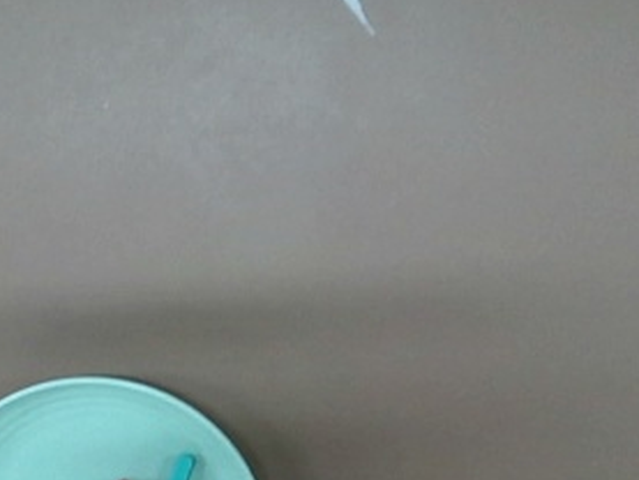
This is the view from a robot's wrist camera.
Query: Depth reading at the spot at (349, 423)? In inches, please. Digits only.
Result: 20.3
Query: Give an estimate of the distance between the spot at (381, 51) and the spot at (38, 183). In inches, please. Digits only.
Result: 7.9
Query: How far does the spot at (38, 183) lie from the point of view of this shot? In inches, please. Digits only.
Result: 19.3
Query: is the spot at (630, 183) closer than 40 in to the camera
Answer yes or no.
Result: Yes
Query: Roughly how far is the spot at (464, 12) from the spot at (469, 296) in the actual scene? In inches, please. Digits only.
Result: 6.1
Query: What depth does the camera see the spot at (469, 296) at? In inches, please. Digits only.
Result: 20.4
